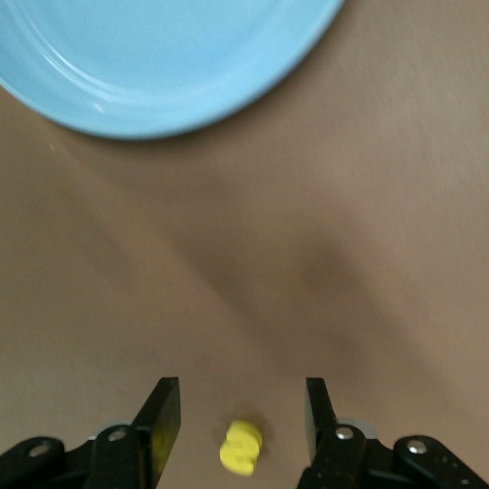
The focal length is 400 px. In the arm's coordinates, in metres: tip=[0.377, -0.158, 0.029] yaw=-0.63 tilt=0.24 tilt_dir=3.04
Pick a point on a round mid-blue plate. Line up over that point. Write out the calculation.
Round mid-blue plate: at (112, 68)
Where the gripper would land: (261, 354)
Offset right in the picture ≈ -0.068 m
Offset up in the picture ≈ 0.140 m
Picture right, in the arm's axes = (cos(yaw), sin(yaw)) = (cos(-0.63), sin(-0.63)) = (0.808, -0.589)
Picture up, in the arm's axes = (-sin(yaw), cos(yaw)) = (0.589, 0.808)
Move = offset right × picture right + offset up × picture up = -0.068 × (0.808, -0.589) + 0.140 × (0.589, 0.808) = (0.028, 0.153) m
Goal = tip + move = (0.377, -0.158) + (0.028, 0.153) = (0.405, -0.005) m
Length of the move = √(0.028² + 0.153²) = 0.156 m
Lined up before moving (within 0.02 m)? 0.156 ≥ 0.02, so no
